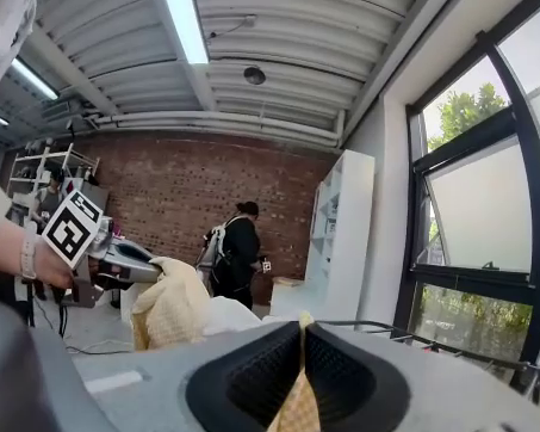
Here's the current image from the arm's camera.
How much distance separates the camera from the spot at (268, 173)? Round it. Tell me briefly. Roughly 2.4m.
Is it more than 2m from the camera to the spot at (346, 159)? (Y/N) N
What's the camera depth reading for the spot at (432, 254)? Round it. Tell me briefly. 1.0m.
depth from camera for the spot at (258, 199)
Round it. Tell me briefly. Estimated at 2.4m.
